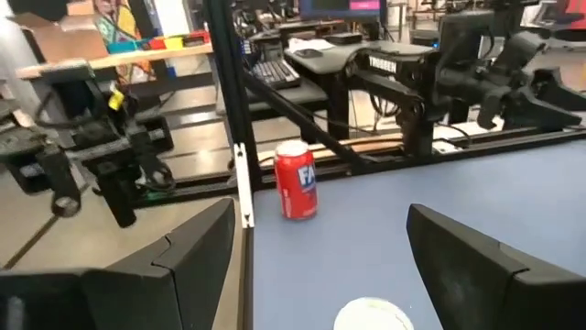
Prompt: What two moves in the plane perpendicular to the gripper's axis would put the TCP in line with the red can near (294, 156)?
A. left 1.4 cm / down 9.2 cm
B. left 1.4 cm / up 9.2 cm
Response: A

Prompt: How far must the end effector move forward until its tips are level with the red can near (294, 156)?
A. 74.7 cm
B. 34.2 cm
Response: B

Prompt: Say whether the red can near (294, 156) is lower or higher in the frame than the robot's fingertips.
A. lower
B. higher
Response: B

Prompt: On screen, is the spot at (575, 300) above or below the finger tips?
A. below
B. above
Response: A

